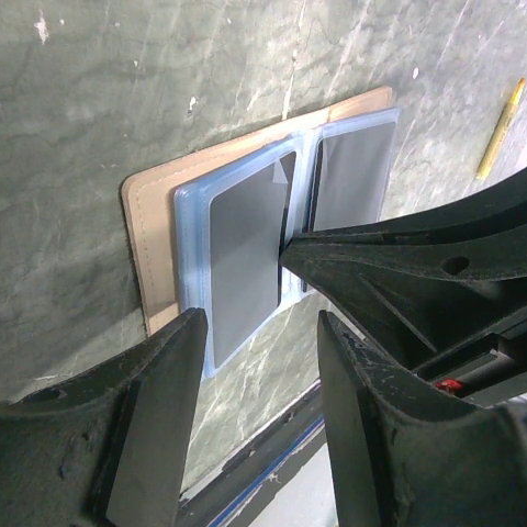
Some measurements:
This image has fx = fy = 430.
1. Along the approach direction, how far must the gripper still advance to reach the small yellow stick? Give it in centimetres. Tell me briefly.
Around 32.7cm forward.
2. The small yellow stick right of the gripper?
Yes.
